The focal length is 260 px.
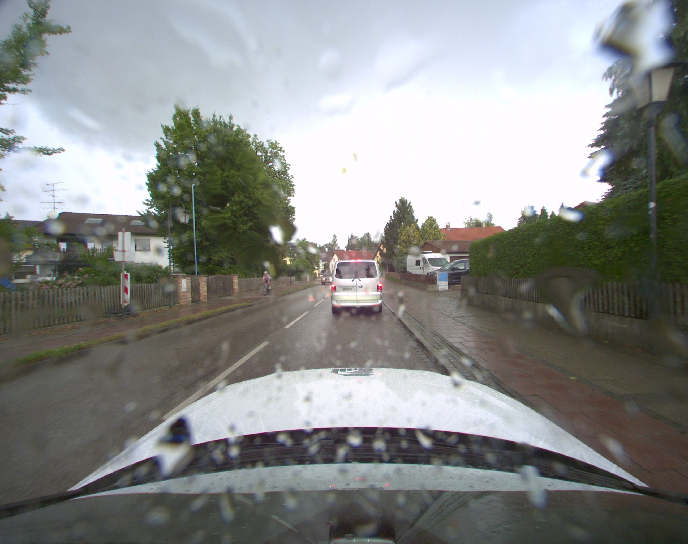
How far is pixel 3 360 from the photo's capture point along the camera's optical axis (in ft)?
19.3

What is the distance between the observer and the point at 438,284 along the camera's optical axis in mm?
16833

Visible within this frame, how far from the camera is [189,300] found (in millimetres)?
12645

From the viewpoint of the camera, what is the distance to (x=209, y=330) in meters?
6.98

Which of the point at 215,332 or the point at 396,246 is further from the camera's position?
the point at 396,246

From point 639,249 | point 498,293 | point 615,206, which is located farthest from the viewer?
point 498,293

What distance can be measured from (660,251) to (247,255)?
1883 centimetres

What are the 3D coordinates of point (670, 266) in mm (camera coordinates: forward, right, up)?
(3682, 4594, 59)

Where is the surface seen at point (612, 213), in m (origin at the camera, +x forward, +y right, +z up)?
(4.51, 4.62, 0.99)

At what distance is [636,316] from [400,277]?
25.5m

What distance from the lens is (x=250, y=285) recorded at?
20.7 metres

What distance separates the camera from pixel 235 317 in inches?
355

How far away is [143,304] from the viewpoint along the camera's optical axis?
32.7 ft

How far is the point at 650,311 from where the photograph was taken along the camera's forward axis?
380 centimetres

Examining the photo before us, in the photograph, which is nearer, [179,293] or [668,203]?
[668,203]

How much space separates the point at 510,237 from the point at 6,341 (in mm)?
12838

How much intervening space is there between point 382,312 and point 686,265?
6.46 meters

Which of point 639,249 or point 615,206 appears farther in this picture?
point 615,206

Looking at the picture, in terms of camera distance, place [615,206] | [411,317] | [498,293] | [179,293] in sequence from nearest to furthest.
[615,206] < [411,317] < [498,293] < [179,293]

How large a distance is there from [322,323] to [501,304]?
5637 mm

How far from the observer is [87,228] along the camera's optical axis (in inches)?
1104

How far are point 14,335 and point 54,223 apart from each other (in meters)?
33.1

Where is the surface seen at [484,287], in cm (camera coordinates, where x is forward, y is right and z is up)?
(924, 487, -60)
